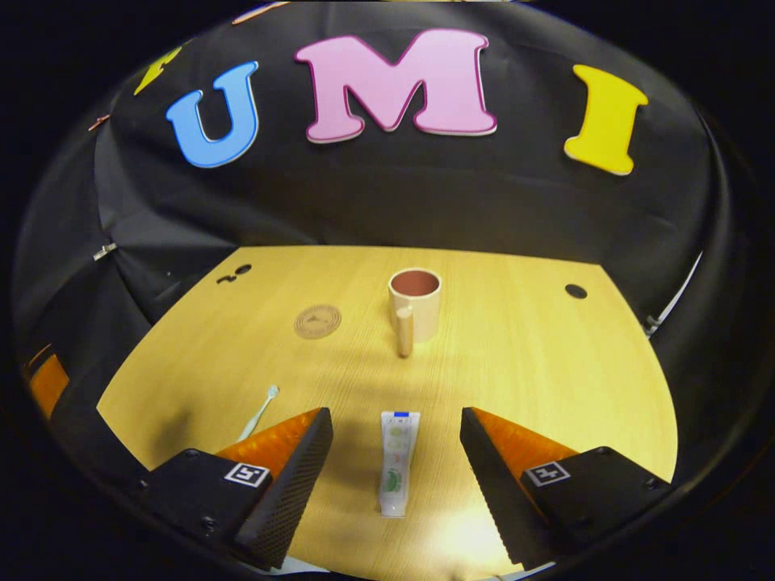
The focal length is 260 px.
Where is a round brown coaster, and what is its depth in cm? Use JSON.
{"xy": [317, 322], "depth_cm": 45.5}
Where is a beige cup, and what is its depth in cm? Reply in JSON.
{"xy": [414, 306], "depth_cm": 35.4}
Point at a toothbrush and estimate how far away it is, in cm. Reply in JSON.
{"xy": [256, 419], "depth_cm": 28.1}
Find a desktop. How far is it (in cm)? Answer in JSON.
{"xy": [523, 356], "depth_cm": 35.6}
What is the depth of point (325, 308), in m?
0.489
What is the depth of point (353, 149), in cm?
43.1
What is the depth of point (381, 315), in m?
0.465
